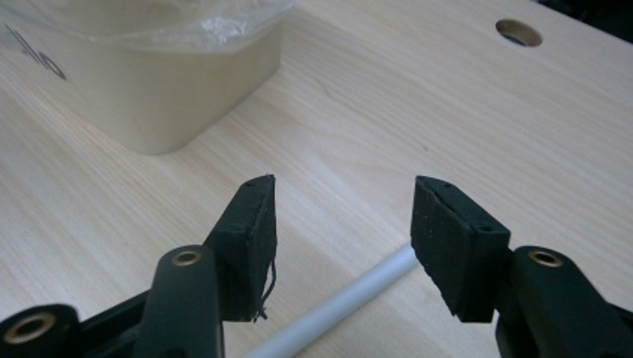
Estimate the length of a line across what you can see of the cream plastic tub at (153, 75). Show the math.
True size ≈ 16.6 cm
Edge pixels: (29, 76), (267, 76)
Size in the image = 267 - 29 = 238 px
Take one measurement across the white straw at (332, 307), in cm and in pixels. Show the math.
True size ≈ 1.1 cm
Edge pixels: (328, 300), (341, 320)
Size in the image = sqrt((341 - 328)^2 + (320 - 300)^2) = 24 px
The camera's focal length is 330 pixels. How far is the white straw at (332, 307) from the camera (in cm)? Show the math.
Depth = focal length * true size / size in the image = 330 * 1.1 / 24 = 15.1 cm
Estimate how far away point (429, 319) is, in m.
0.168
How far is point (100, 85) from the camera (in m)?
0.157
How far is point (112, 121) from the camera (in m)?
0.185
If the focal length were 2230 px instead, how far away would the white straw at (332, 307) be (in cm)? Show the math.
Depth = focal length * true size / size in the image = 2230 * 1.1 / 24 = 102.2 cm
